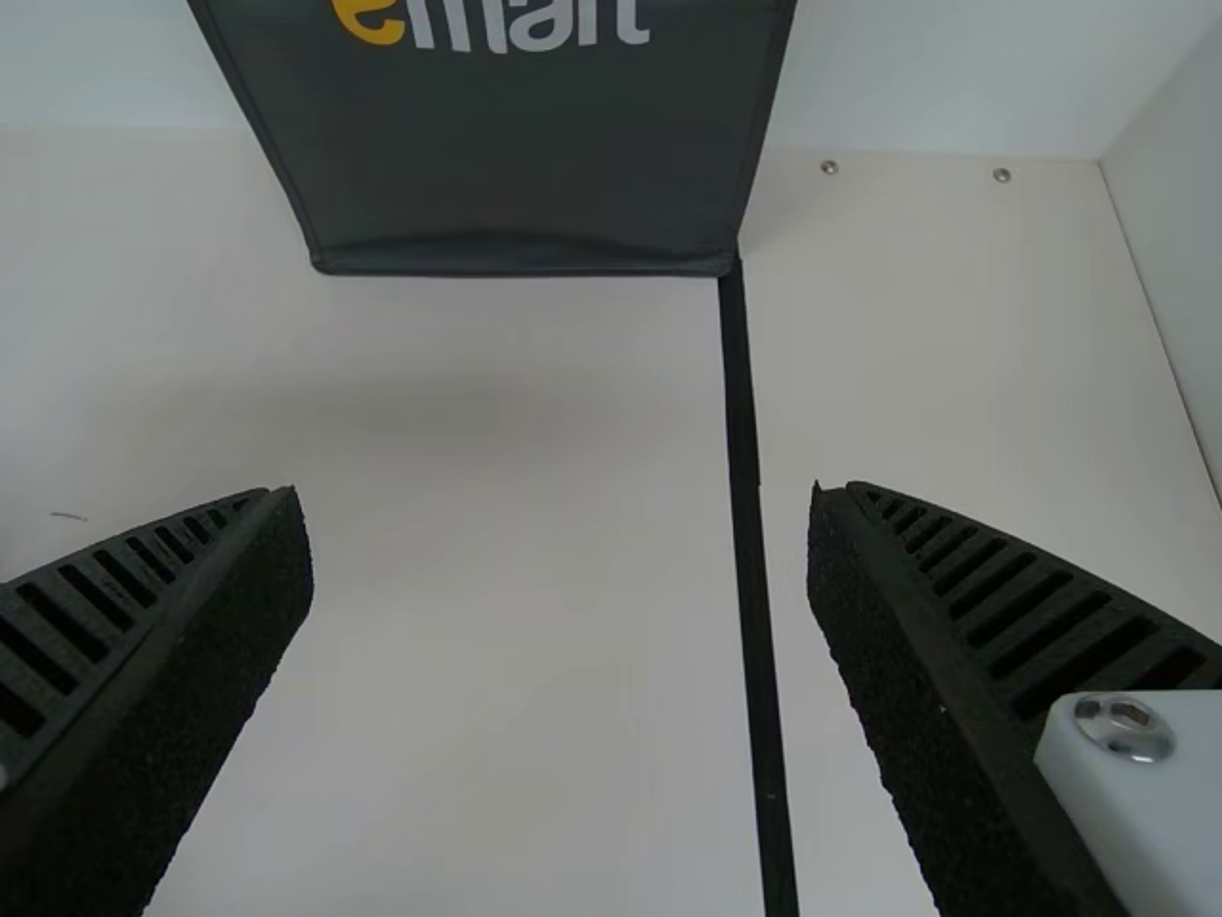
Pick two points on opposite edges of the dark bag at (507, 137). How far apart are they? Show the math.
True size ~ 28.8 cm
Opposite edges: (258, 137), (762, 137)
Size in pixels = 762 - 258 = 504 px
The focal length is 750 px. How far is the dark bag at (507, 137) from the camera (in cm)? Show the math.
Distance = focal length * true size / size in pixels = 750 * 28.8 / 504 = 42.9 cm
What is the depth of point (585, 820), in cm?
38.5
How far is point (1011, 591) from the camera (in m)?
0.085
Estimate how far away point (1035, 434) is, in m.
0.495
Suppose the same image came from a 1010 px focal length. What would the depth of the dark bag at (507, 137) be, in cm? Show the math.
Distance = focal length * true size / size in pixels = 1010 * 28.8 / 504 = 57.7 cm
